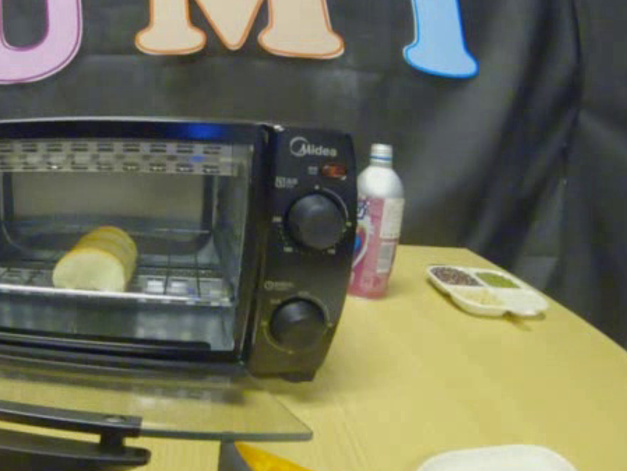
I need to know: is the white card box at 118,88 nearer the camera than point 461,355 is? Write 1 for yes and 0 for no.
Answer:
There isn't a white card box in this view.
